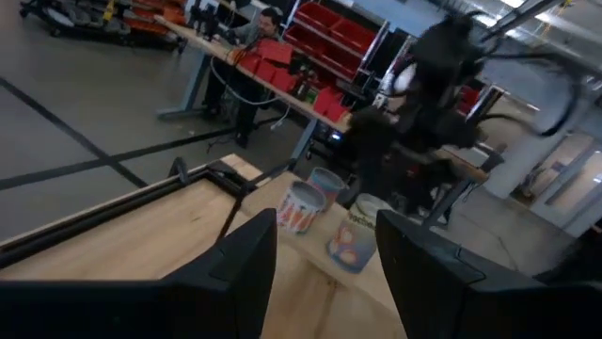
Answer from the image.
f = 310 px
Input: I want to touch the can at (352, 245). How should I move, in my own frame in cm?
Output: Right: 5.6 cm, down: 18.1 cm and forward: 26.1 cm
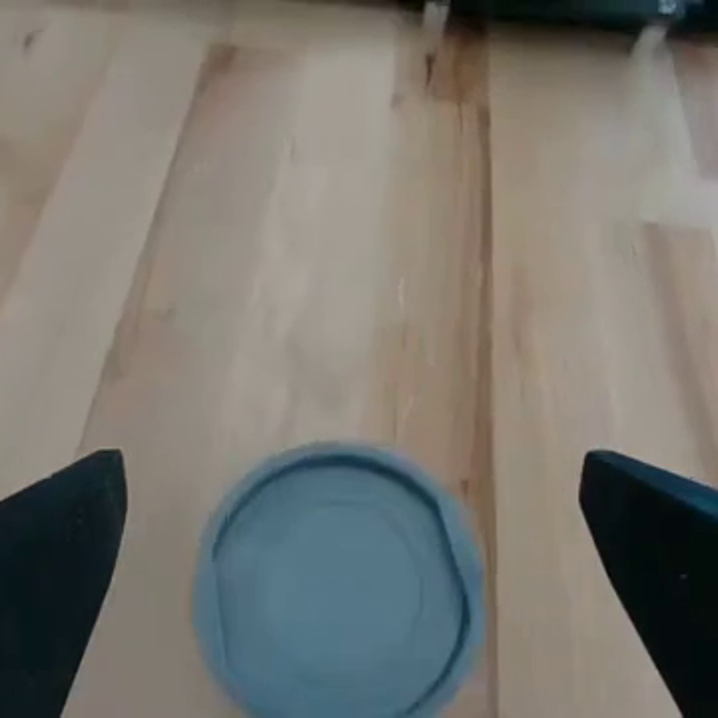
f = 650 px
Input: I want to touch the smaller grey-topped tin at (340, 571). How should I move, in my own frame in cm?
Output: Left: 0.2 cm, down: 4.0 cm and forward: 2.5 cm
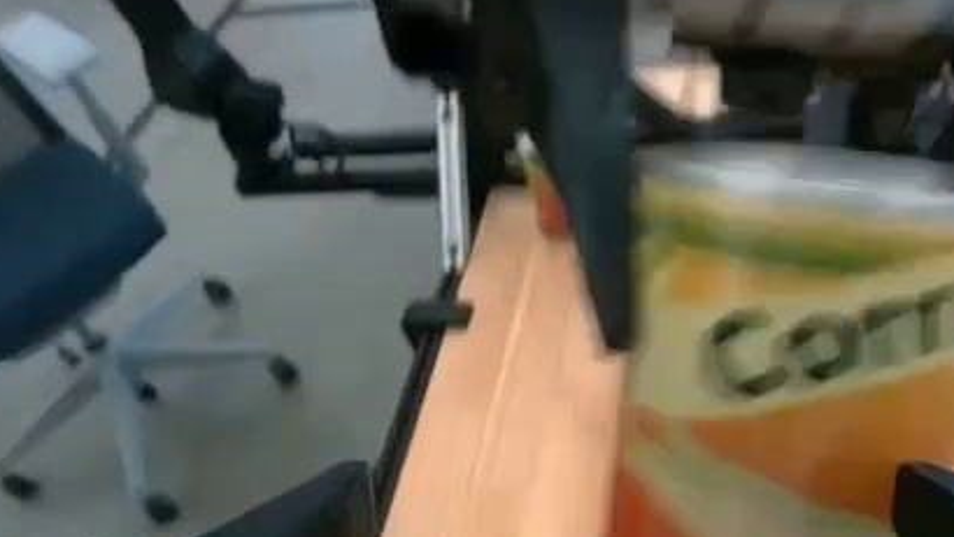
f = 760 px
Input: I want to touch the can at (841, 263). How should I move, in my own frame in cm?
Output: Right: 2.4 cm, up: 3.3 cm and back: 0.0 cm
